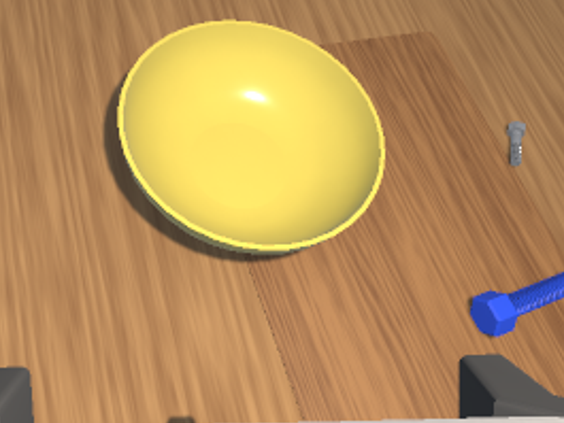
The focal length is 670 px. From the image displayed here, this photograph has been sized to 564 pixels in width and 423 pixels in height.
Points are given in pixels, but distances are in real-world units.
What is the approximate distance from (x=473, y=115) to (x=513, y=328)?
0.183 m

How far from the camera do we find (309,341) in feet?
1.403

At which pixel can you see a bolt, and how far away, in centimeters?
[505,307], 45.0 centimeters

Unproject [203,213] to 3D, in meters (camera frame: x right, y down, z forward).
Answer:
(-0.052, 0.001, 0.439)

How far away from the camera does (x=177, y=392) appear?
0.391 metres

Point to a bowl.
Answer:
(250, 137)

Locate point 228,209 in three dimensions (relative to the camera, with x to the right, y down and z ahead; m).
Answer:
(-0.036, -0.001, 0.449)

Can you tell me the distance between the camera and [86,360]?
384 mm

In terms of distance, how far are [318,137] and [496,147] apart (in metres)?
0.157

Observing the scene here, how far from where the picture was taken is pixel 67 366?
0.379 meters

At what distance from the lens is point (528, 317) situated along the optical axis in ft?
1.579

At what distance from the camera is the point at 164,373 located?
15.50 inches

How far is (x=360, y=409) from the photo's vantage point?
1.369 feet

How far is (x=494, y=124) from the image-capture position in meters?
0.559
